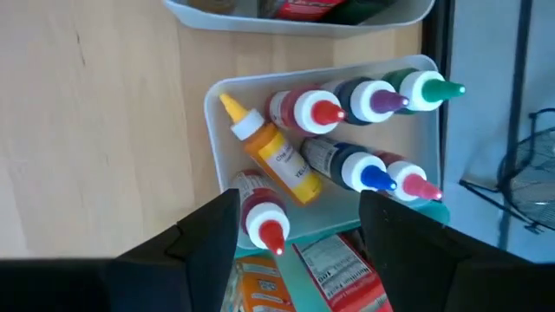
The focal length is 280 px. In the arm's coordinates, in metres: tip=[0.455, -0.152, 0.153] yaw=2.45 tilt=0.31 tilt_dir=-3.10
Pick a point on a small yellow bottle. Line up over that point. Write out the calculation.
Small yellow bottle: at (269, 147)
Going straight down, the gripper lands at: (252, 152)
Gap right in the picture ≈ 0.013 m
Gap up in the picture ≈ 0.004 m
Picture right, in the arm's axes = (cos(yaw), sin(yaw)) = (cos(2.45), sin(2.45)) = (-0.770, 0.638)
Picture up, in the arm's axes = (-sin(yaw), cos(yaw)) = (-0.638, -0.770)
Move = gap right × picture right + gap up × picture up = 0.013 × (-0.770, 0.638) + 0.004 × (-0.638, -0.770) = (-0.013, 0.005) m
Target = tip + move = (0.455, -0.152) + (-0.013, 0.005) = (0.442, -0.147) m
Length of the move = √((-0.013)² + 0.005²) = 0.014 m
Lined up to begin with (within 0.02 m)? 0.014 < 0.02, so yes
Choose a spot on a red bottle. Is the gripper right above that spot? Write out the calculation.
Red bottle: at (264, 221)
Going straight down, the gripper lands at: (252, 152)
Gap right in the picture ≈ -0.002 m
Gap up in the picture ≈ -0.035 m
Picture right, in the arm's axes = (cos(yaw), sin(yaw)) = (cos(2.45), sin(2.45)) = (-0.770, 0.638)
Picture up, in the arm's axes = (-sin(yaw), cos(yaw)) = (-0.638, -0.770)
Move = gap right × picture right + gap up × picture up = -0.002 × (-0.770, 0.638) + (-0.035) × (-0.638, -0.770) = (0.024, 0.026) m
Target = tip + move = (0.455, -0.152) + (0.024, 0.026) = (0.479, -0.126) m
Length of the move = √(0.024² + 0.026²) = 0.035 m
Lined up (within 0.02 m)? 0.035 ≥ 0.02, so no
